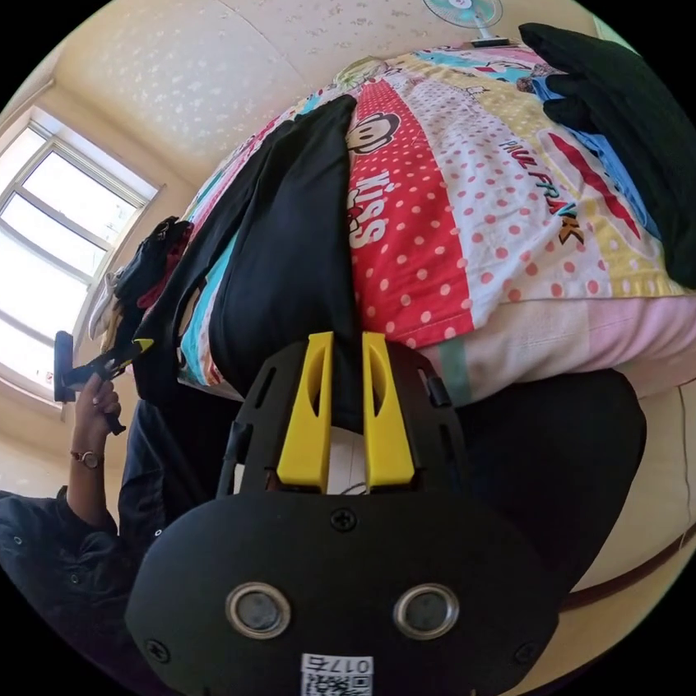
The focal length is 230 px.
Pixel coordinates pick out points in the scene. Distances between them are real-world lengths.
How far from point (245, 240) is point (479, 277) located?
0.31 metres

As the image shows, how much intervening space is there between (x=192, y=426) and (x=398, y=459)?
0.47 meters

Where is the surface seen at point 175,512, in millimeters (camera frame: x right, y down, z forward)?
(-288, 277, 264)

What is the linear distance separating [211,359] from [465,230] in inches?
11.61

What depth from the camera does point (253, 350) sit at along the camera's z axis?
0.21 metres

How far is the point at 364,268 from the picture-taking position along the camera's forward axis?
0.17m

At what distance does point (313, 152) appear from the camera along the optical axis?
1.058 ft

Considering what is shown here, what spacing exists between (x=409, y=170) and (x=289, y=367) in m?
0.22

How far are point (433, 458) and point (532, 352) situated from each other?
0.11 metres

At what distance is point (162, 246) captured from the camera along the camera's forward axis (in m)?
0.56

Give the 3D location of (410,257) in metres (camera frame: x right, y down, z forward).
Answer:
(0.044, -0.063, 0.152)

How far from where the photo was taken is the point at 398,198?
17.4 centimetres

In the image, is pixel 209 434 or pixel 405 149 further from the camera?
pixel 209 434

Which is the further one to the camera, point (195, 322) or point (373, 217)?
point (195, 322)

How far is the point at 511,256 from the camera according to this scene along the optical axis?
4.57 inches

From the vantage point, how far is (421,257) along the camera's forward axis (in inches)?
5.83

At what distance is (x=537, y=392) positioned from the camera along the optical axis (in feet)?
0.43

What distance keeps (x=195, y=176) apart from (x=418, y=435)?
235.8 cm

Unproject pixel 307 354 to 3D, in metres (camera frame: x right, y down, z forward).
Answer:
(-0.018, 0.003, 0.102)

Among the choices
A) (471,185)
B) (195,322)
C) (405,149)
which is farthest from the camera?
(195,322)

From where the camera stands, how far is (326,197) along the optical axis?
0.728 ft

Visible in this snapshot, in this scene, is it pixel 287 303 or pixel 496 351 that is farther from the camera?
pixel 287 303

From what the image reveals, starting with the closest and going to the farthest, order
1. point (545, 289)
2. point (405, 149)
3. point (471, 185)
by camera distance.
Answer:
1. point (545, 289)
2. point (471, 185)
3. point (405, 149)
